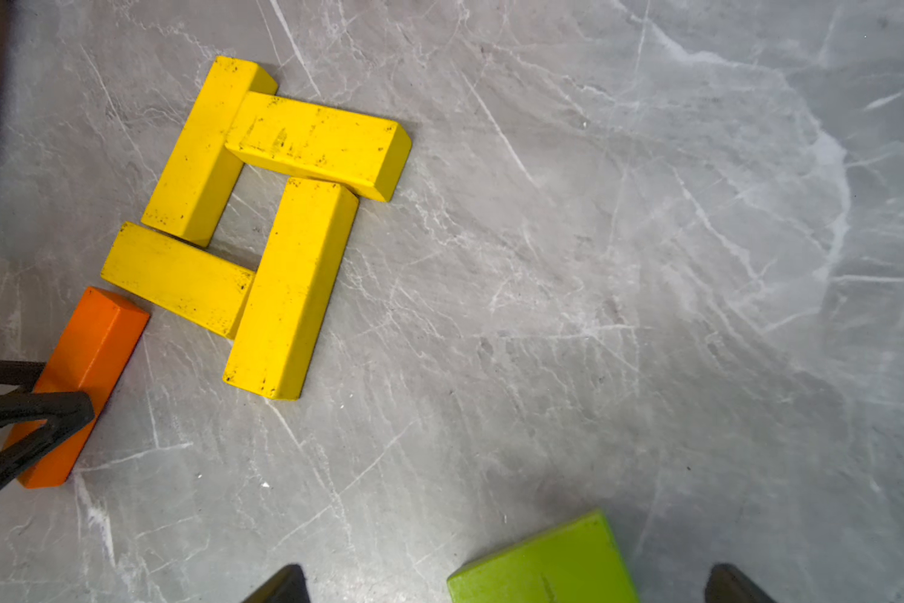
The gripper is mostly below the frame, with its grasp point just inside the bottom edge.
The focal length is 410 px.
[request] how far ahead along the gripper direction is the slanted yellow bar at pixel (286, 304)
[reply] 10.2 cm.
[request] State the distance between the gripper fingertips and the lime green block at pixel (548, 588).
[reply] 4.4 cm.
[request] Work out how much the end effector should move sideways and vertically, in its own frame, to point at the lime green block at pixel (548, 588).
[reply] 1.3 cm to the right, 3.4 cm down.
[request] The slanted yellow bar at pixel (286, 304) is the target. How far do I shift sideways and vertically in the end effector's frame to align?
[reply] 9.6 cm to the left, 2.8 cm up.
